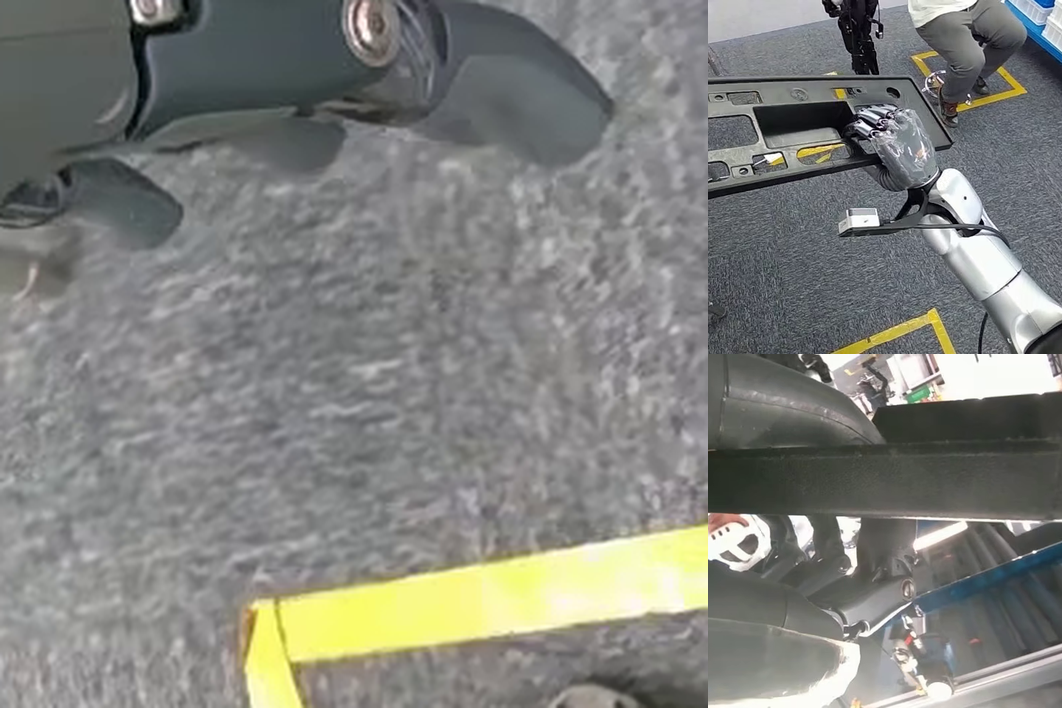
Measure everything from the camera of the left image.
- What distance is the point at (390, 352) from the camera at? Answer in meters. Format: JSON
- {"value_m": 0.597}
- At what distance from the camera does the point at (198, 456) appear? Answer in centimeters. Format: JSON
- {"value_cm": 66.4}
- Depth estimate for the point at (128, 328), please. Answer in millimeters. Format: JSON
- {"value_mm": 700}
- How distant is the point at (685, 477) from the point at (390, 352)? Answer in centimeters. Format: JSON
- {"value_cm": 16.5}
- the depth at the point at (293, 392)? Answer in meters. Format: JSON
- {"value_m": 0.630}
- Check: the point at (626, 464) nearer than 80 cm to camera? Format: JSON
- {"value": true}
